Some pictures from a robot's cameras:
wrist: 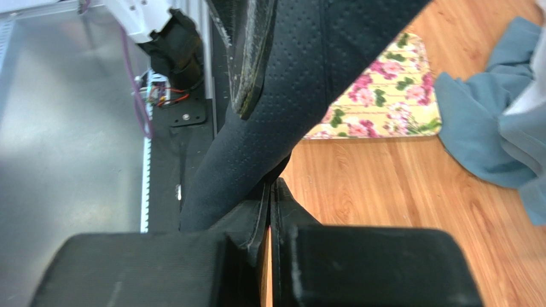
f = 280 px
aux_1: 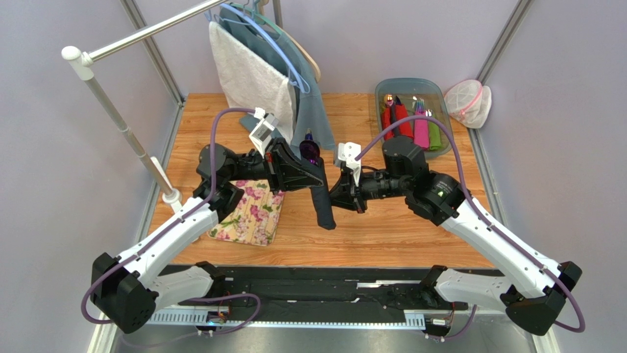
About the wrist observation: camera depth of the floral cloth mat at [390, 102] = 19.2 inches
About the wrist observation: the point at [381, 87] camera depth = 19.7 inches
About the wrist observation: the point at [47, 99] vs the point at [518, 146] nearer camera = the point at [518, 146]
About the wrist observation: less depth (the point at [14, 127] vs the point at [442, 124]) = the point at [442, 124]
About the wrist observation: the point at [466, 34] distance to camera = 20.8 inches
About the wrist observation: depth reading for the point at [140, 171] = 19.2 inches
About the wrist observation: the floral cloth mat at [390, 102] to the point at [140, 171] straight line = 18.2 inches
